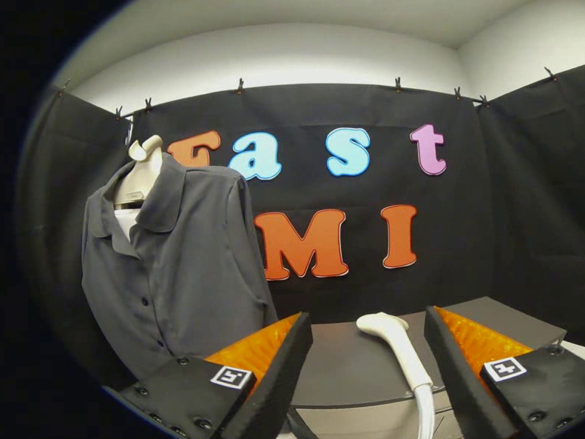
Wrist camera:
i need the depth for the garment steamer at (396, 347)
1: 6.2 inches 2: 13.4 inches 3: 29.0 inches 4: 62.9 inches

2

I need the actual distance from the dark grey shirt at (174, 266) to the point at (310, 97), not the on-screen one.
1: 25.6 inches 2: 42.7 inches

2

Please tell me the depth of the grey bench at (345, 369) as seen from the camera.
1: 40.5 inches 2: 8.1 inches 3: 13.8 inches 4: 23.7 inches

3

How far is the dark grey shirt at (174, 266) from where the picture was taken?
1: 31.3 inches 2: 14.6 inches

2

